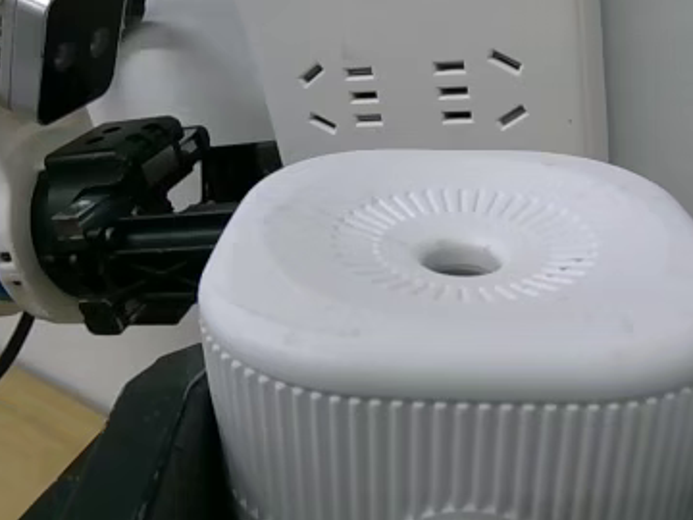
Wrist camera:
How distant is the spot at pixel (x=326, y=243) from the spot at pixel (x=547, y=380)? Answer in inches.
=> 1.2 inches
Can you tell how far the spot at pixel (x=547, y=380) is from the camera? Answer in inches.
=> 2.5 inches
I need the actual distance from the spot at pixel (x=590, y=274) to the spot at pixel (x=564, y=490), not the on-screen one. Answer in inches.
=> 0.9 inches
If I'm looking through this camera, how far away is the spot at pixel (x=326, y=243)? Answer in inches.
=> 3.4 inches
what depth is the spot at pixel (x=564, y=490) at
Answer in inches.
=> 2.6 inches
